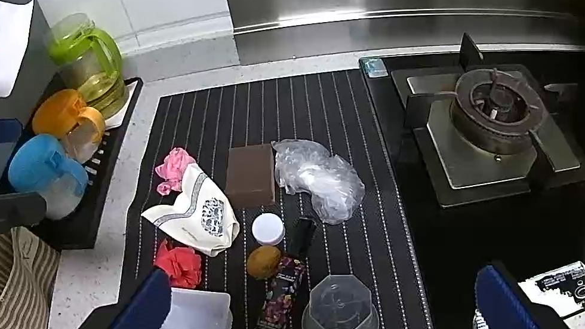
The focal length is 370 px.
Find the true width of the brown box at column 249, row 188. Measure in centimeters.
4.9cm.
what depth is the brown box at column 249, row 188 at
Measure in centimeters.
36.2cm.
